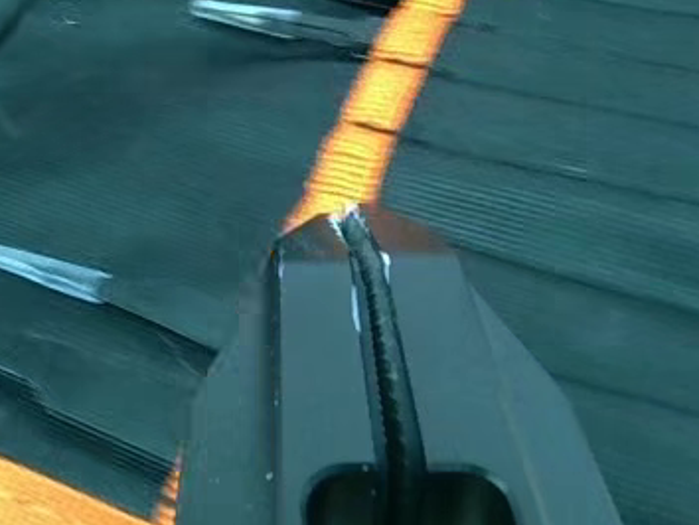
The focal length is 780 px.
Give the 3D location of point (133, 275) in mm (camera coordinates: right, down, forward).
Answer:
(-33, 2, 118)

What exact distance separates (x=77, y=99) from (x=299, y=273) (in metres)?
0.089

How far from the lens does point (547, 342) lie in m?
0.109

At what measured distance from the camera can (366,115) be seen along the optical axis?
13.1 centimetres

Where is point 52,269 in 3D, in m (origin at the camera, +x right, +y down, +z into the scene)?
(-0.047, 0.001, 0.121)

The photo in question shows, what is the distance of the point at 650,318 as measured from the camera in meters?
0.110

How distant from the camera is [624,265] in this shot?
0.113m

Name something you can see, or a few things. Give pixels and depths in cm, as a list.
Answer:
- orange strip (429, 12): 14.5 cm
- thin black tweezer (378, 366): 6.9 cm

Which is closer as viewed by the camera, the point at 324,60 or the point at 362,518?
the point at 362,518

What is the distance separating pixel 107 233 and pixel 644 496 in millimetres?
84

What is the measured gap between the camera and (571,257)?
0.375ft

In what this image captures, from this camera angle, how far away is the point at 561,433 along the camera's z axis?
6.7cm

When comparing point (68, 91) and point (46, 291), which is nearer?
point (46, 291)

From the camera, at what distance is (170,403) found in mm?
106

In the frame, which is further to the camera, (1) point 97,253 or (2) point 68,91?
(2) point 68,91

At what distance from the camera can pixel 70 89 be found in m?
0.146

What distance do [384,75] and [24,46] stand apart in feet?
0.254
